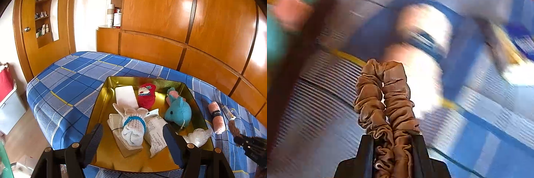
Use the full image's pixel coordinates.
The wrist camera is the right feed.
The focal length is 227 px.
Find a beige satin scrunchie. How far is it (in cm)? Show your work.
Location: (386, 97)
Endpoints: (367, 134), (419, 124)
Apparent size = √((419 - 367)² + (134 - 124)²) = 53 px
True size ≈ 2.8 cm
Depth = focal length × true size / apparent size = 227 × 2.8 / 53 = 12.0 cm
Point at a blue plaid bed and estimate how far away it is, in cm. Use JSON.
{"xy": [525, 155], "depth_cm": 17.4}
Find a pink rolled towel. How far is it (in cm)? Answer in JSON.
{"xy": [422, 34], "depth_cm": 22.2}
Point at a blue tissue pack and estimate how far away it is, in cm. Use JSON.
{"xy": [525, 52], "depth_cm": 21.5}
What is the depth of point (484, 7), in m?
0.31
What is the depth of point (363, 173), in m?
0.09
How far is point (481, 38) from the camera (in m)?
0.26
